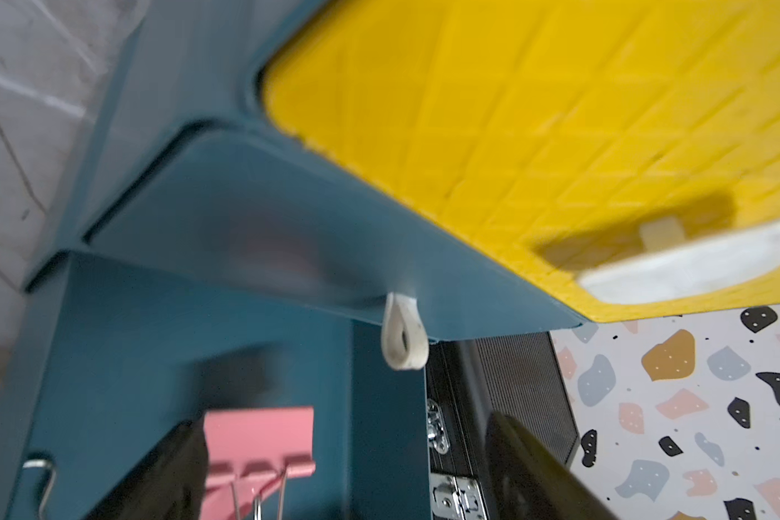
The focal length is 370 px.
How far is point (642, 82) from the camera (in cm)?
4.4
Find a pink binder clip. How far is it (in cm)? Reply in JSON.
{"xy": [259, 441], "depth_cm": 16.1}
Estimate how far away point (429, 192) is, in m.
0.07
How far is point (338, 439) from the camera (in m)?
0.23
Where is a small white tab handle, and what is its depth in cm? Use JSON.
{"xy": [404, 337], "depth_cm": 12.2}
